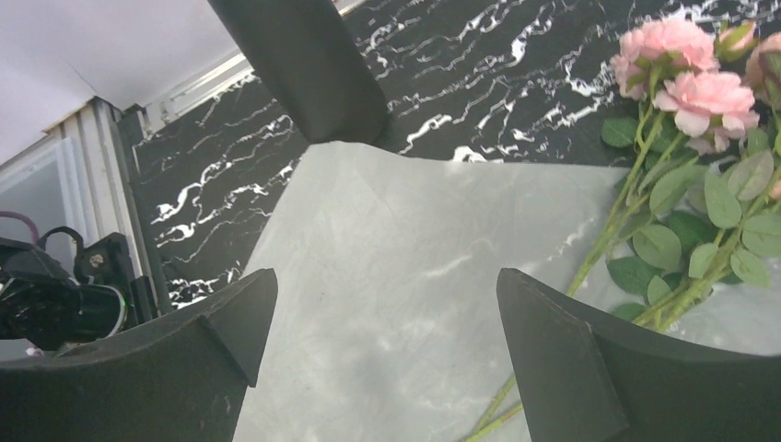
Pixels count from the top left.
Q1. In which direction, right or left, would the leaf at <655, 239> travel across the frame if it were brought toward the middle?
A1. Left

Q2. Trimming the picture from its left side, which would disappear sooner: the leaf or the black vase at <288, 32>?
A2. The black vase

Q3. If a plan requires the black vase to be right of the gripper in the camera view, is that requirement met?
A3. No

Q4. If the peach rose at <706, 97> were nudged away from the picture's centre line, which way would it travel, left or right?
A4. Right

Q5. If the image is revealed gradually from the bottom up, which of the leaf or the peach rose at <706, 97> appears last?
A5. The peach rose

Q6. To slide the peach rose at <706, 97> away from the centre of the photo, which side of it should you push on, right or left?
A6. Left

